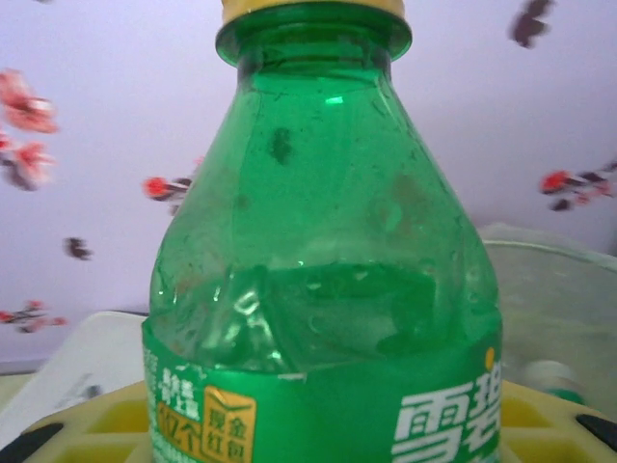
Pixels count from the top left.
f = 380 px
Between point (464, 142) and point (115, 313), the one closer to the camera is point (464, 142).
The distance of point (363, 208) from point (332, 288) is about 1.6 cm.
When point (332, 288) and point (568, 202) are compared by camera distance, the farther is point (568, 202).
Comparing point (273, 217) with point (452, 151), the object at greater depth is point (452, 151).
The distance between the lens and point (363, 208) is 6.6 cm.
